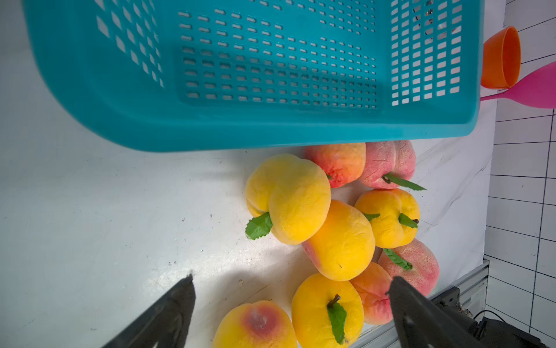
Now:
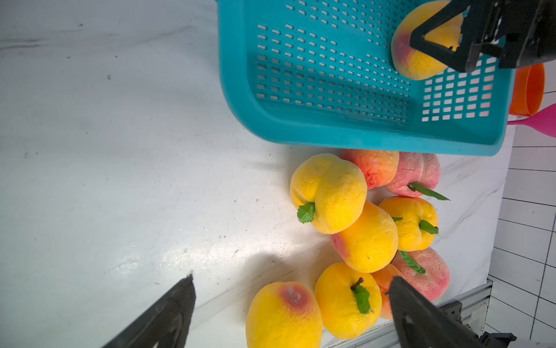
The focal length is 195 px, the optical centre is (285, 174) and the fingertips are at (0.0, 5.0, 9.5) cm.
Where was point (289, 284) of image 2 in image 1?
[256, 305]
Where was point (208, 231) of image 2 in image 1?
[153, 259]
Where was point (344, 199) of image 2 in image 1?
[298, 207]
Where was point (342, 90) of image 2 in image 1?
[295, 79]
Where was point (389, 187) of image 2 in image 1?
[363, 181]
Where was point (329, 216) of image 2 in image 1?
[285, 227]
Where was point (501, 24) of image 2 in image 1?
out of view
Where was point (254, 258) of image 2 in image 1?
[215, 281]
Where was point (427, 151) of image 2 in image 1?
[397, 138]
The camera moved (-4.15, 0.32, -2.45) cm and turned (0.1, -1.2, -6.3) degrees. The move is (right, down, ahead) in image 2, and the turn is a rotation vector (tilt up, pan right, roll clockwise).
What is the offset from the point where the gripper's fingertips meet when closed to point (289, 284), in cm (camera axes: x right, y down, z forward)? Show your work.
Match in image 1: (256, 305)
Lens distortion: small
With the camera's turn undone = (256, 305) rotated by (-0.1, 1.2, 6.3) degrees = (246, 301)
Shift in x = 246 - 289 = -43 px
Pixels from centre = 246 - 285 = -39 px
Depth = (focal length × move right - pixels from centre × move ahead) / shift = (195 × (-4.15) - (-39) × (-2.45)) / (-43) = (-809.25 - 95.55) / (-43) = -904.8 / (-43) = 21.0 cm
Right of the camera ≈ 0.4 cm
Down from the camera ≈ 11.0 cm
Offset = (right, down, depth) - fingertips = (0.4, 11.0, 21.0) - (0.0, 5.0, 9.5) = (0.4, 6.0, 11.5) cm
Between the fingers? no
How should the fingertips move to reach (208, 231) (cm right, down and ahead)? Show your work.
Match in image 1: (153, 259)
Lens distortion: small
With the camera's turn undone = (153, 259) rotated by (-0.1, 1.2, 6.3) degrees = (150, 244)
Shift in x = 150 - 208 = -58 px
Pixels from centre = 150 - 285 = -135 px
Depth = (focal length × move right - pixels from centre × move ahead) / shift = (195 × (-4.15) - (-135) × (-2.45)) / (-58) = (-809.25 - 330.75) / (-58) = -1140 / (-58) = 19.7 cm
Right of the camera ≈ -7.8 cm
Down from the camera ≈ 5.4 cm
Offset = (right, down, depth) - fingertips = (-7.8, 5.4, 19.7) - (0.0, 5.0, 9.5) = (-7.8, 0.4, 10.2) cm
Between the fingers? no
